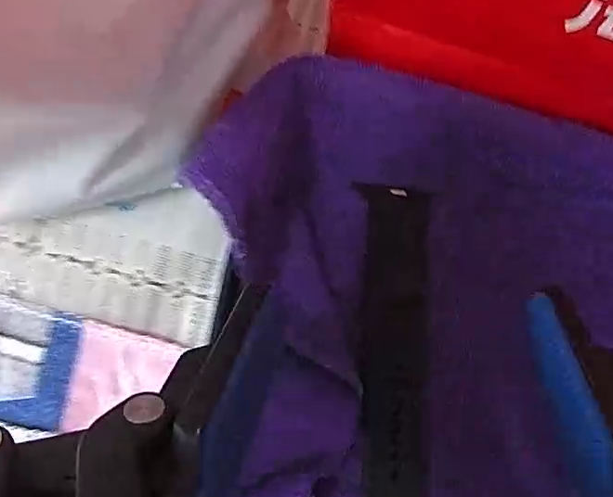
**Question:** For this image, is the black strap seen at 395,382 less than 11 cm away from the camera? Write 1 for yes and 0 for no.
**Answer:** 0

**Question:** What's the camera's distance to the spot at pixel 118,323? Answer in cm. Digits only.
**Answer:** 18.0

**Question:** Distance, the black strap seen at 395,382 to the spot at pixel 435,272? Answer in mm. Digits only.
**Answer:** 41

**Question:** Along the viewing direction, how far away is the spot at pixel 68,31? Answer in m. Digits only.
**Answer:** 0.109

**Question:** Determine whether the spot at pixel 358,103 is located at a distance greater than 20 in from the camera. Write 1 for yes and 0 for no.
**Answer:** 0

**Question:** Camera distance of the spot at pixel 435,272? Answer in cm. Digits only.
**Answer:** 19.2

